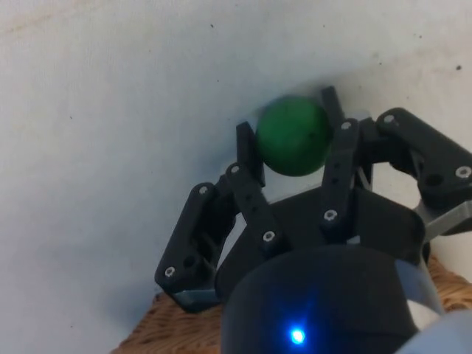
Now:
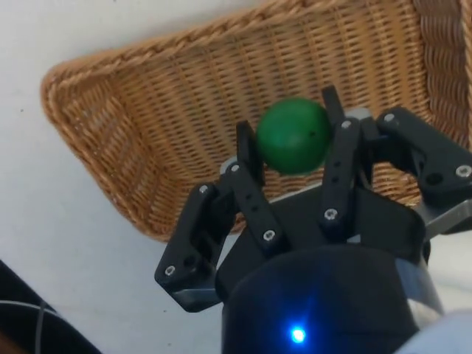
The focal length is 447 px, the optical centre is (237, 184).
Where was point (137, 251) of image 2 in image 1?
out of view
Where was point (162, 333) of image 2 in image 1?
out of view
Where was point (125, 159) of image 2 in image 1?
out of view
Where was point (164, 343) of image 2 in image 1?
out of view
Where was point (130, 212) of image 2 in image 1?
out of view
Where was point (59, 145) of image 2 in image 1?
[106, 342]
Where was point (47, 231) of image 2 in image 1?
out of view
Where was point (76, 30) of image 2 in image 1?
[125, 280]
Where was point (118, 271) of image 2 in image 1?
out of view
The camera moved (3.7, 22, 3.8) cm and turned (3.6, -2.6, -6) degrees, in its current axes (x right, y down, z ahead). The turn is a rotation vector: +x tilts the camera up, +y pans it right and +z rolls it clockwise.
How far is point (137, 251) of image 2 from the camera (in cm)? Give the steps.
Match in image 1: out of view, so can't triangulate
Depth by eye ≈ 52.8 cm
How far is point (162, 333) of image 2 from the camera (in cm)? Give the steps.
Match in image 1: out of view, so can't triangulate
Depth by eye ≈ 64.5 cm
